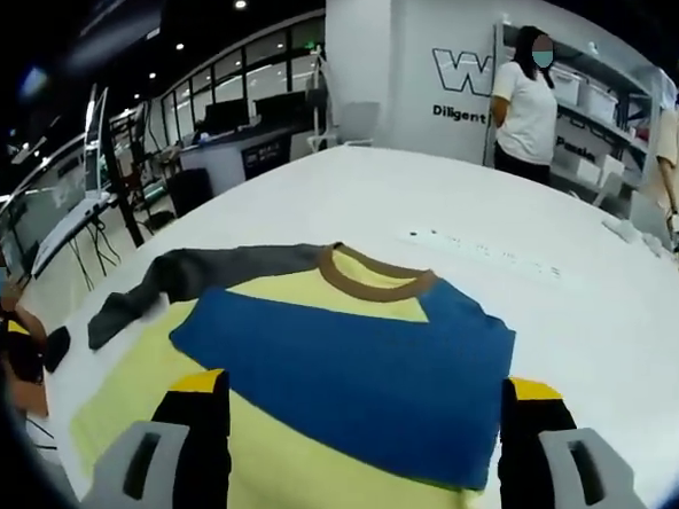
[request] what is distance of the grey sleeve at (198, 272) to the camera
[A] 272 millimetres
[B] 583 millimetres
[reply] A
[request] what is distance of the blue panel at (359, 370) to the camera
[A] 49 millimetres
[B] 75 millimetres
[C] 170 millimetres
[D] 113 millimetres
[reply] C
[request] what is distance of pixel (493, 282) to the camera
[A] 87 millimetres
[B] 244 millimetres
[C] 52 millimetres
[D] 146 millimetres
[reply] B
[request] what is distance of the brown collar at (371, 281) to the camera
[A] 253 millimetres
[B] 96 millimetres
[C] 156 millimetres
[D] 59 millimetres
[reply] A
